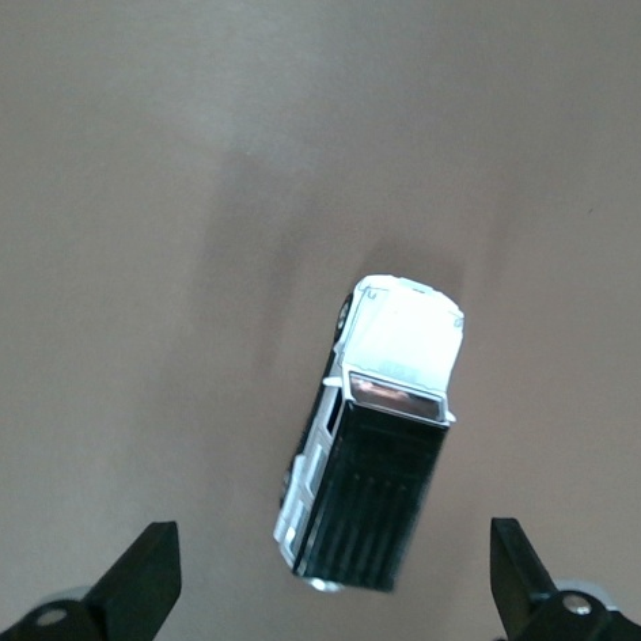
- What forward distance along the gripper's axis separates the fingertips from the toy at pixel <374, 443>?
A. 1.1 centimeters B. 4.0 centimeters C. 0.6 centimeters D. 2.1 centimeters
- B
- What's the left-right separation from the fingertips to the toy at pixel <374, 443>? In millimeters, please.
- 12 millimeters right
